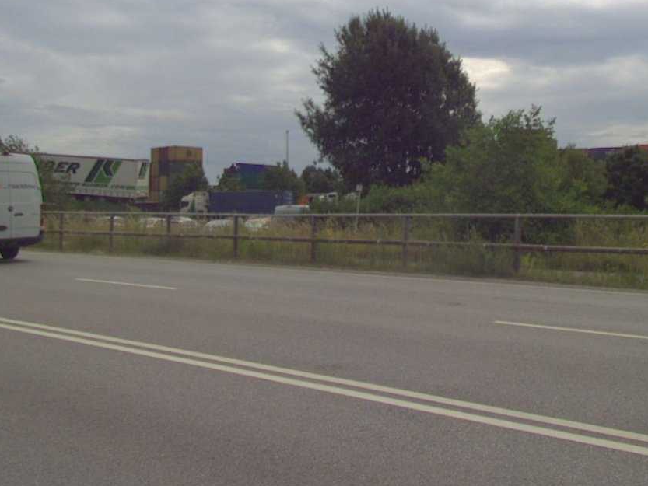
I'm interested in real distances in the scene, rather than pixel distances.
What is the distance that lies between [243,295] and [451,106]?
109ft

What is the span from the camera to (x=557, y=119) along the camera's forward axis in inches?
770

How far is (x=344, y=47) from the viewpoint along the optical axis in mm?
46070

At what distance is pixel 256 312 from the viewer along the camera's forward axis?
10.4 meters

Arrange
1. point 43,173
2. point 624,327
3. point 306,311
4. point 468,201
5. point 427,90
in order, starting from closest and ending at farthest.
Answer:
point 624,327 < point 306,311 < point 43,173 < point 468,201 < point 427,90

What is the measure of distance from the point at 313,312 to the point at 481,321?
2227 millimetres

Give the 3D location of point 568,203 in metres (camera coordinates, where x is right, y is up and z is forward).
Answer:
(6.25, 0.99, 19.65)

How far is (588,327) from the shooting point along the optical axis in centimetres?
880

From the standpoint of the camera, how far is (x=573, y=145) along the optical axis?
38.4m

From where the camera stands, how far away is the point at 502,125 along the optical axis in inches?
790

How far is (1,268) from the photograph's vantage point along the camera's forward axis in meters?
18.4

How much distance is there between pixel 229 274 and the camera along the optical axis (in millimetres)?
16109

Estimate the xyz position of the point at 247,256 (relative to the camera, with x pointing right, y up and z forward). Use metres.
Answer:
(-1.90, -0.32, 19.53)

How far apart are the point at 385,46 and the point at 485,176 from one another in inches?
958

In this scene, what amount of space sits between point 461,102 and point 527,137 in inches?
950

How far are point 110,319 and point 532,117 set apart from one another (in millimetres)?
13717

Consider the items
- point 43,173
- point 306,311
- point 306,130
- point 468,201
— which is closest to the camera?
point 306,311

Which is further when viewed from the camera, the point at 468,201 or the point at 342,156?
the point at 342,156

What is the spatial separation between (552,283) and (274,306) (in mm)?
5249

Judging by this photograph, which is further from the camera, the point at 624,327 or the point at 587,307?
the point at 587,307

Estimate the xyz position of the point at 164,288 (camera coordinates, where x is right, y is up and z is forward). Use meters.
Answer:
(-2.79, -0.76, 13.76)

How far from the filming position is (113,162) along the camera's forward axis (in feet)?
214

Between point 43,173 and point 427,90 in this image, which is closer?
point 43,173
